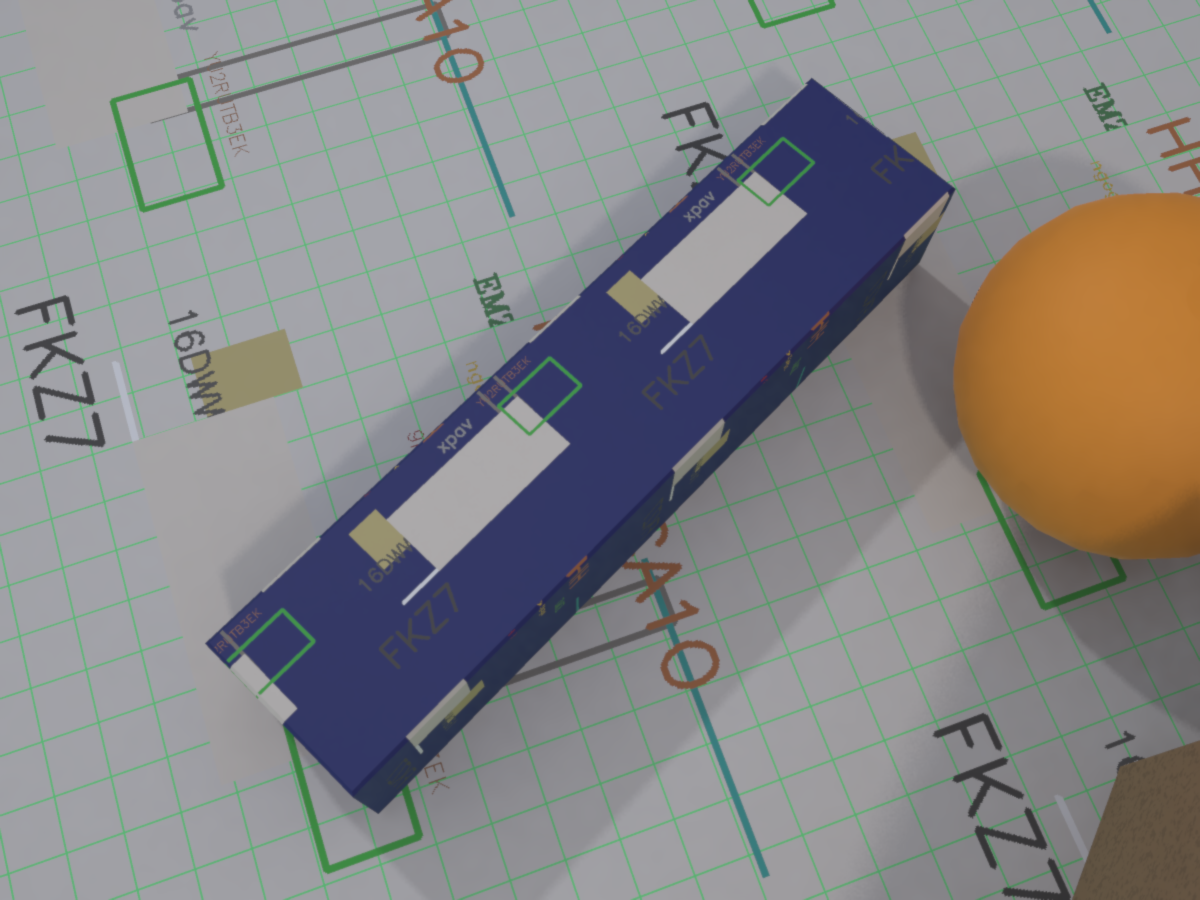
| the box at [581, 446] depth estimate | 28.0 centimetres |
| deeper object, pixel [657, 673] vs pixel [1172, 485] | Pixel [657, 673] |
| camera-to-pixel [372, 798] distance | 27.2 centimetres |
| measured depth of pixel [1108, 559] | 31.1 centimetres |
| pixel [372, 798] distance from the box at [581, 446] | 8.3 centimetres |
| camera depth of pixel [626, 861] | 28.7 centimetres |
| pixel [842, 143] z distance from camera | 30.6 centimetres |
